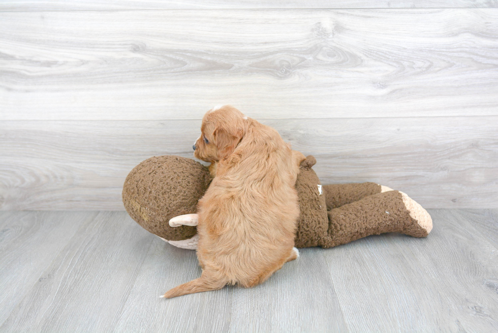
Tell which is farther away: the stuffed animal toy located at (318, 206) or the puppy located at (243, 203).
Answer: The stuffed animal toy
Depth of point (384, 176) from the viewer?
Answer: 0.860 meters
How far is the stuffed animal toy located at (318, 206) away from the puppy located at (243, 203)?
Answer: 0.160 meters
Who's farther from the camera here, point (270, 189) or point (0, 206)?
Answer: Point (0, 206)
